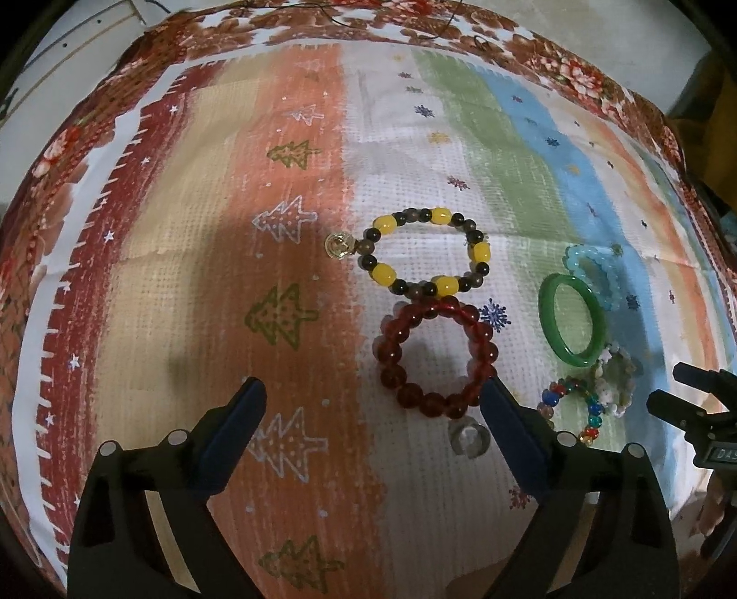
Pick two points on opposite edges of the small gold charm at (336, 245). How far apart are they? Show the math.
True size: about 1.9 cm
Endpoints: (324, 245), (354, 245)
Apparent size = 354 - 324 = 30 px
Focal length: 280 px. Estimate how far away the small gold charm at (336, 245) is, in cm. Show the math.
Distance from the camera = focal length * true size / apparent size = 280 * 1.9 / 30 = 17.7 cm
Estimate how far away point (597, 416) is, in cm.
15.6
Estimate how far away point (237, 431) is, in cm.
8.0
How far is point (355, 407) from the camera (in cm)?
13.9
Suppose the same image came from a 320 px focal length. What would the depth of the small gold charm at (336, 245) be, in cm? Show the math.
Distance from the camera = focal length * true size / apparent size = 320 * 1.9 / 30 = 20.3 cm
